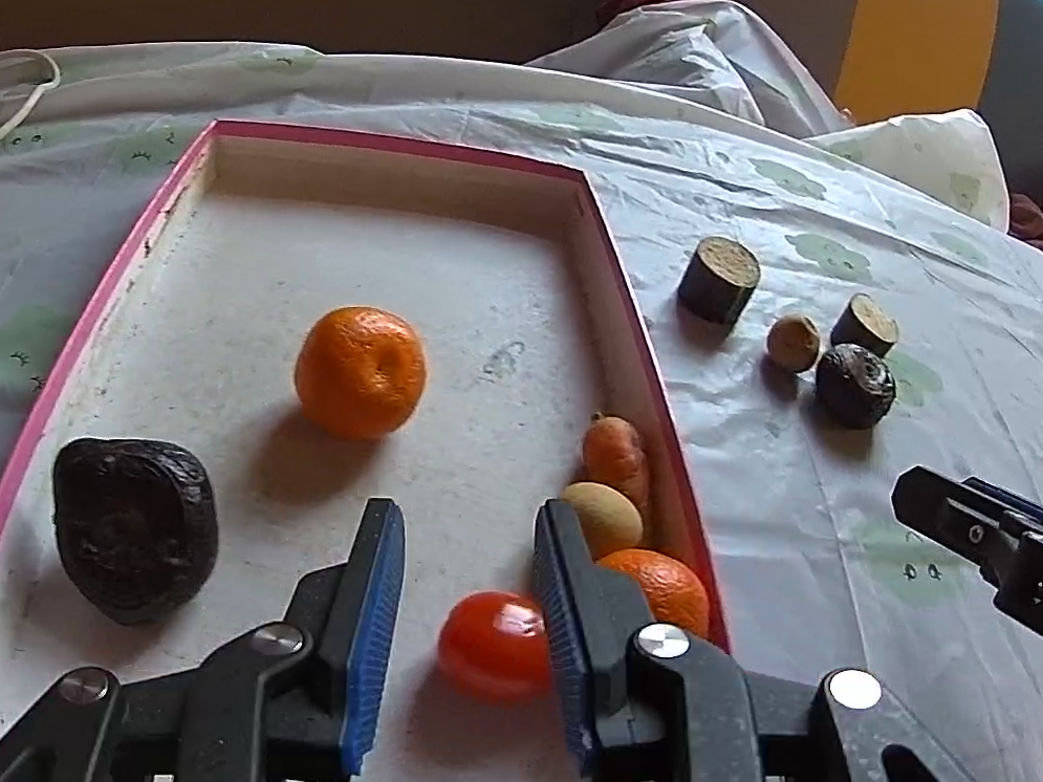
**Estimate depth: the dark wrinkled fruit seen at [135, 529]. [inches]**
5.5

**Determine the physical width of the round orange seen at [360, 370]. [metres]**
0.039

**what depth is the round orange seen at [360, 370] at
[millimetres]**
184

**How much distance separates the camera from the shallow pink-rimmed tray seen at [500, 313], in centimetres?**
26.1

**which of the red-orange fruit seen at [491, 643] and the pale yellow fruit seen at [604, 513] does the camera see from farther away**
pale yellow fruit

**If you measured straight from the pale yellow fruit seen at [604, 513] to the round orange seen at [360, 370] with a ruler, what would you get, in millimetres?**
80

